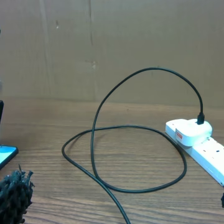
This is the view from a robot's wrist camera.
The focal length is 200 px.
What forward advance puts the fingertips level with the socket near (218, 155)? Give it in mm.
226 mm.
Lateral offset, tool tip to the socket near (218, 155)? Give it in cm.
Right: 15.3 cm.
